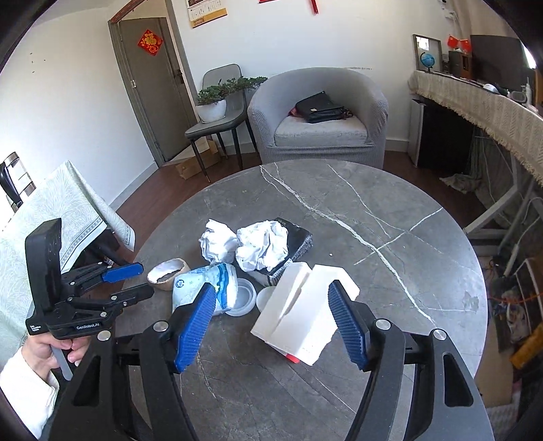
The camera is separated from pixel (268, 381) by 14 cm.
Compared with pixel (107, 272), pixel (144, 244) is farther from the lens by 10 cm.
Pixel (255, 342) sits 17 cm from the camera.
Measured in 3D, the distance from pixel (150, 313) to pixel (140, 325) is 2 cm.
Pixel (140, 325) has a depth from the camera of 19 cm.
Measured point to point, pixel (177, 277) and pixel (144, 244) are 14 cm apart.
